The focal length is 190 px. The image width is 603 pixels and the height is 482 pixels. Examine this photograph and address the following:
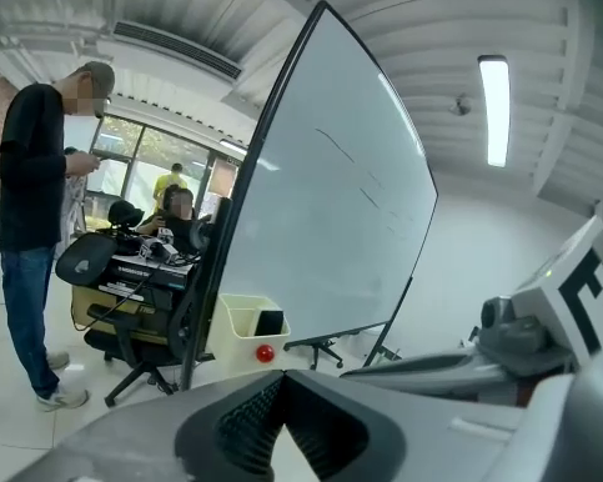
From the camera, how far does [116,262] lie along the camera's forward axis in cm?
57.3

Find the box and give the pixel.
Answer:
(242, 335)

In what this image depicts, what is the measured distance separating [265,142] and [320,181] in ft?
0.50

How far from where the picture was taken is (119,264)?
0.58 metres

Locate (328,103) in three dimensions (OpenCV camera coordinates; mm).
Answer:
(65, -298, 374)

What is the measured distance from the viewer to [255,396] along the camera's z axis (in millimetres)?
64

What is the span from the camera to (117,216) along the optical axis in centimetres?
69.2

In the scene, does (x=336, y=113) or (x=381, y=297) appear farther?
(x=381, y=297)

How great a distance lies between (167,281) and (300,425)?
86.0 cm

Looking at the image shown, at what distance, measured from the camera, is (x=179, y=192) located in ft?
4.88

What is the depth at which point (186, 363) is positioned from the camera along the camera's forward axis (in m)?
0.28

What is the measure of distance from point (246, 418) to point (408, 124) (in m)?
0.88

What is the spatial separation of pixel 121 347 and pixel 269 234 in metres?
0.83

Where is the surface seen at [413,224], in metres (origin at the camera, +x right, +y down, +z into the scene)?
(0.549, -0.094, 0.882)

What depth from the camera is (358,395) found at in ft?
0.20

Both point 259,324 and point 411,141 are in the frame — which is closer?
point 259,324

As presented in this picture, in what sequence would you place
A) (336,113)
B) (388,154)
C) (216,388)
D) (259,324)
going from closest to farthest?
(216,388) → (259,324) → (336,113) → (388,154)

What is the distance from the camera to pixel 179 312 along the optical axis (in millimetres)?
696
